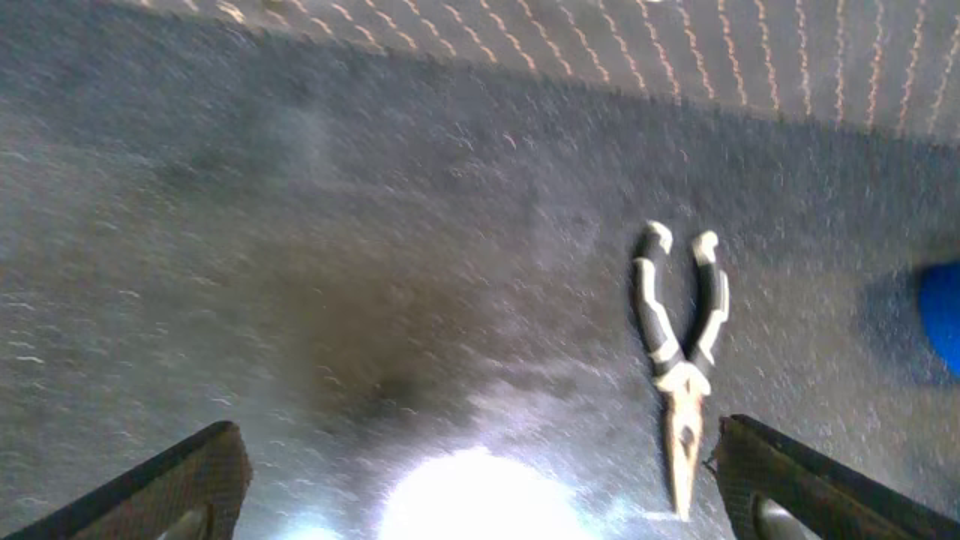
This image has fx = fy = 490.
Operator: Would a leftward swipe starting at the pliers near 681,372, as seen by the camera, head toward the blue tape roll near 941,278?
Robot: no
Operator: If the robot's rightward approach in the camera view was meant to end in line with the blue tape roll near 941,278, which error did it make, stopped short or overshot?
Robot: stopped short
Operator: Zoomed in at the bottom of this image and scrolling up, which of the pliers near 681,372 or the blue tape roll near 941,278 comes into view first?
Robot: the pliers
Operator: Where should a robot be, left or right of the pliers near 681,372, to pull it away from the side edge of the picture it's nearest?
Robot: left
Operator: If fog creeps into the image from the bottom edge, which of the pliers near 681,372 or the blue tape roll near 941,278 is swallowed first?
Robot: the pliers
